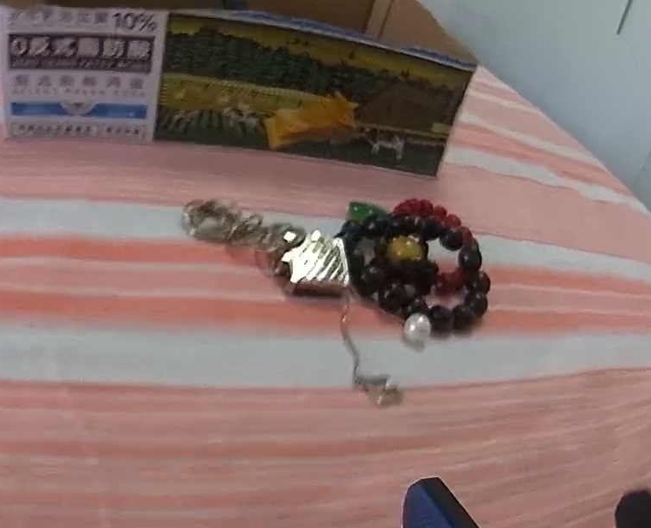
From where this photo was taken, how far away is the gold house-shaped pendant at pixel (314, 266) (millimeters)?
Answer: It's roughly 222mm from the lens.
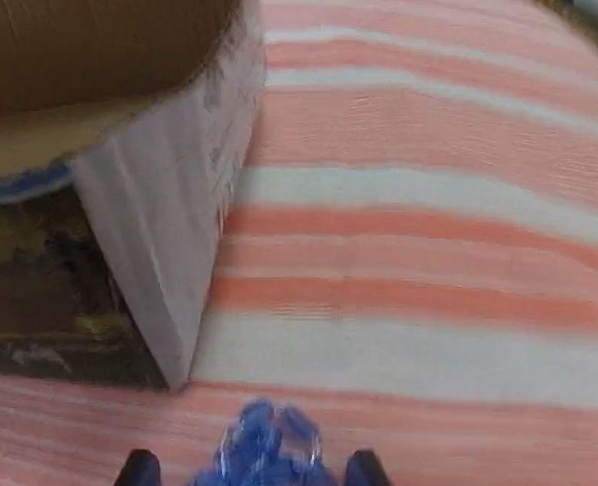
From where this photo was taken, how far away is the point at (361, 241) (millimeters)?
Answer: It's roughly 173mm from the lens.
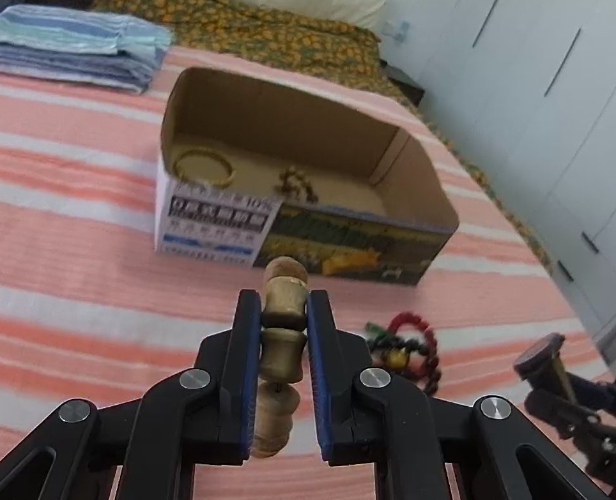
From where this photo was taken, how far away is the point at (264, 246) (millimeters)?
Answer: It's roughly 331mm from the lens.
